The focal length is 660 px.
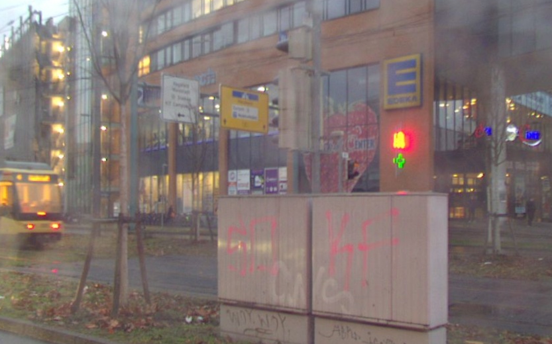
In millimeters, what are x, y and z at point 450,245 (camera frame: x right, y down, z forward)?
(1442, 591, 5563)

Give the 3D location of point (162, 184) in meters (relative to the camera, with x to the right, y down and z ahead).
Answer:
(-10.30, 1.17, 59.22)

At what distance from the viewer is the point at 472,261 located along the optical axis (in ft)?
17.2

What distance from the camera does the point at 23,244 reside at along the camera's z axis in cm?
2359

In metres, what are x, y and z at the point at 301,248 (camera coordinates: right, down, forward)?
(0.23, 0.68, 6.05)

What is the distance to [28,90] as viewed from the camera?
7582 centimetres

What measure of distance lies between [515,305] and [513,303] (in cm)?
22

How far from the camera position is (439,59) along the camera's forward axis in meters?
42.6

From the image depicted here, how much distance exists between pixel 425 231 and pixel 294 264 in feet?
4.32

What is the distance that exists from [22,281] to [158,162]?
4733 centimetres

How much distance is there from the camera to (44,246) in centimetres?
2356

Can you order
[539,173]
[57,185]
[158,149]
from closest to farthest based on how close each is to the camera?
[57,185], [539,173], [158,149]

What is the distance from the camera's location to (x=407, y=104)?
40.0 metres

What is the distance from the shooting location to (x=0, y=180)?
78.5 feet

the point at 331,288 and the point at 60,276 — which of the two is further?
the point at 60,276

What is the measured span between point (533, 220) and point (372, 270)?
36.7 m

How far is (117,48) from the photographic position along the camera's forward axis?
824 cm

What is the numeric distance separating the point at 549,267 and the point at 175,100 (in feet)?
59.6

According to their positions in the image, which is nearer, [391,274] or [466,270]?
[466,270]

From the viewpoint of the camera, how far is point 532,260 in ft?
62.3

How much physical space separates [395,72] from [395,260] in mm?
36256

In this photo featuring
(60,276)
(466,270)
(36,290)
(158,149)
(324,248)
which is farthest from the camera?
(158,149)

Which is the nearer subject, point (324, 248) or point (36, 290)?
point (324, 248)
